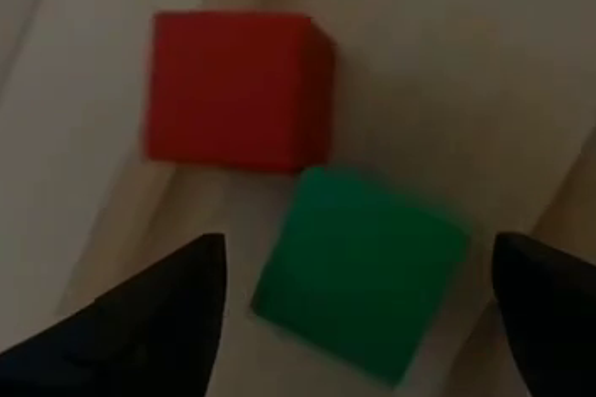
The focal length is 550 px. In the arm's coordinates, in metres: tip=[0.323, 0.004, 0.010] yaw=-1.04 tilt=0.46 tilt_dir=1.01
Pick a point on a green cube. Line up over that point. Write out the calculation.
Green cube: pixel (360, 271)
Where the gripper would land: (365, 261)
Gap right in the image ≈ 0.001 m
Gap up in the image ≈ -0.001 m
Image right, in the arm's axes = (cos(yaw), sin(yaw)) = (cos(-1.04), sin(-1.04)) = (0.506, -0.862)
Image up, in the arm's axes = (-sin(yaw), cos(yaw)) = (0.862, 0.506)
Move = gap right × image right + gap up × image up = 0.001 × (0.506, -0.862) + (-0.001) × (0.862, 0.506) = (0.000, -0.001) m
Goal = tip + move = (0.323, 0.004) + (0.000, -0.001) = (0.323, 0.003) m
Distance to move = √(0.000² + (-0.001)²) = 0.001 m
Lined up before the move (within 0.02 m)? 0.001 < 0.02, so yes
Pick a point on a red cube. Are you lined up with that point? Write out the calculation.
Red cube: pixel (237, 90)
Where the gripper would land: (365, 261)
Gap right in the image ≈ -0.022 m
Gap up in the image ≈ 0.032 m
Image right, in the arm's axes = (cos(yaw), sin(yaw)) = (cos(-1.04), sin(-1.04)) = (0.506, -0.862)
Image up, in the arm's axes = (-sin(yaw), cos(yaw)) = (0.862, 0.506)
Move = gap right × image right + gap up × image up = -0.022 × (0.506, -0.862) + 0.032 × (0.862, 0.506) = (0.016, 0.035) m
Goal = tip + move = (0.323, 0.004) + (0.016, 0.035) = (0.339, 0.039) m
Distance to move = √(0.016² + 0.035²) = 0.038 m
Lined up (within 0.02 m)? 0.038 ≥ 0.02, so no
